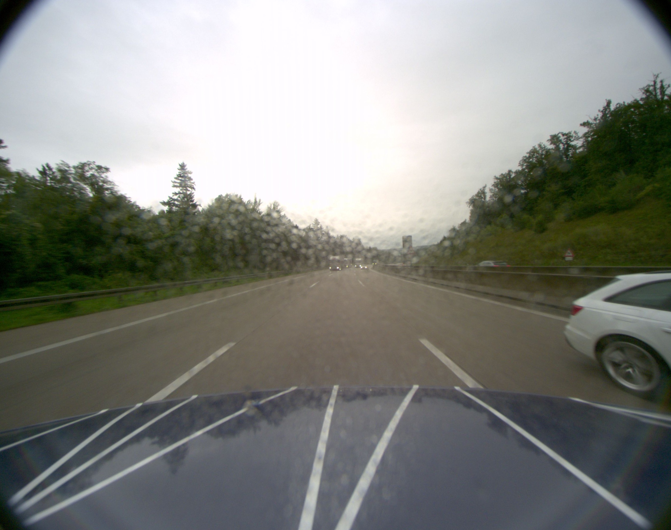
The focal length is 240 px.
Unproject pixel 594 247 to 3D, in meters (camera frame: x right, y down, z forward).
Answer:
(32.54, -2.57, 29.77)

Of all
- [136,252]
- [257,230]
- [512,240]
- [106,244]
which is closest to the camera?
[106,244]

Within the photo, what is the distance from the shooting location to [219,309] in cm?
944

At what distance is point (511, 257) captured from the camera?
142ft

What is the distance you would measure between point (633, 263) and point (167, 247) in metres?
43.9

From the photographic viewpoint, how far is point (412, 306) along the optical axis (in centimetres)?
895

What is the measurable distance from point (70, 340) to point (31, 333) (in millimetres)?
2306

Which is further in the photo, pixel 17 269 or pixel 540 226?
pixel 540 226

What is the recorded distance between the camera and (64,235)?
1388 centimetres

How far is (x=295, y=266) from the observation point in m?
58.9

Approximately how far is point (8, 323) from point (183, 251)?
20.0 metres

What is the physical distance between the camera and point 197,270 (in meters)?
25.4

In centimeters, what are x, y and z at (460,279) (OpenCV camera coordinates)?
(706, 70, 1347)

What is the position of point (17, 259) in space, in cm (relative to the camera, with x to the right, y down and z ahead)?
(-1428, -35, 1052)

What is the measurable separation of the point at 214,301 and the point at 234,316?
14.4 feet

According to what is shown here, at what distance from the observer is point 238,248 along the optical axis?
3091 centimetres

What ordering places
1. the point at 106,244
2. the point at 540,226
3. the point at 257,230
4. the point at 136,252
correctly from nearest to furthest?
the point at 106,244, the point at 136,252, the point at 257,230, the point at 540,226

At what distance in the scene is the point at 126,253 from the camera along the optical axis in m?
16.1

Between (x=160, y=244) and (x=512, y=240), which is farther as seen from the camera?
(x=512, y=240)

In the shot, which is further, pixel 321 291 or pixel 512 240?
pixel 512 240

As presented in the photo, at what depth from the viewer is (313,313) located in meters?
8.17

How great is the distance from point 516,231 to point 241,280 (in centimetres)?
6204

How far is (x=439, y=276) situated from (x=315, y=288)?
28.5 ft
